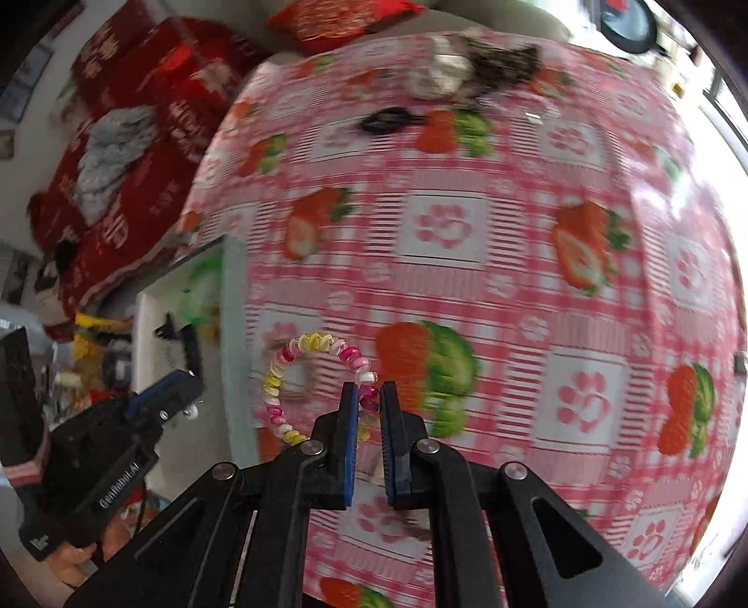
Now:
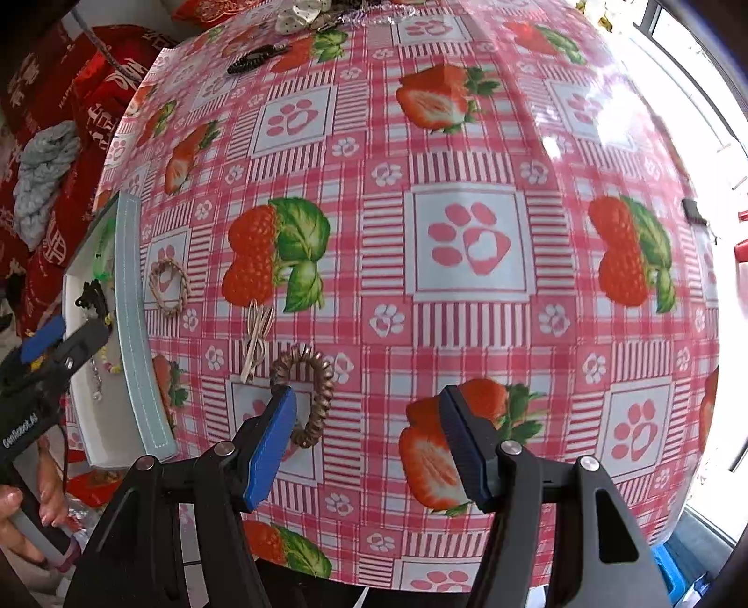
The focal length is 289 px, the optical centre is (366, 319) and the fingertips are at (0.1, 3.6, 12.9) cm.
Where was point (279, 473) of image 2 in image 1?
[381, 549]
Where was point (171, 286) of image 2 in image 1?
[293, 369]
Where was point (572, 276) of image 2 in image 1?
[641, 435]
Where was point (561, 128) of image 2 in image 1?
[667, 295]
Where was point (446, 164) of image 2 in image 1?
[583, 329]
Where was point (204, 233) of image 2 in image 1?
[341, 328]
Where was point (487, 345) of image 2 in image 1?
[573, 483]
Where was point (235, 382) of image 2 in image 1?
[361, 478]
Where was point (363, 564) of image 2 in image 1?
out of view
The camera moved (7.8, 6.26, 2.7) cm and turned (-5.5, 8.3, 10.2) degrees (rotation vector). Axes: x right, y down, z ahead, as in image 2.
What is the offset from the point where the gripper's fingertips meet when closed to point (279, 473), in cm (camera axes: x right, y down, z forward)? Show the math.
In image 1: (381, 549)
Lens distortion: too large to triangulate
Depth by eye ≈ 17.4 cm
Right of the camera ≈ -6.1 cm
Down from the camera ≈ 10.7 cm
From the fingertips = (right, down, depth) − fingertips = (-6.1, 10.7, 17.4) − (0.1, 3.6, 12.9) = (-6.2, 7.1, 4.5) cm
Between the fingers? no
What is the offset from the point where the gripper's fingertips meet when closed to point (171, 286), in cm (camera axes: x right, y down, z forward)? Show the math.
In image 1: (293, 369)
Lens distortion: too large to triangulate
Depth by eye ≈ 20.9 cm
Right of the camera ≈ -17.1 cm
Down from the camera ≈ -2.9 cm
From the fingertips = (right, down, depth) − fingertips = (-17.1, -2.9, 20.9) − (0.1, 3.6, 12.9) = (-17.2, -6.5, 8.0) cm
Between the fingers? no
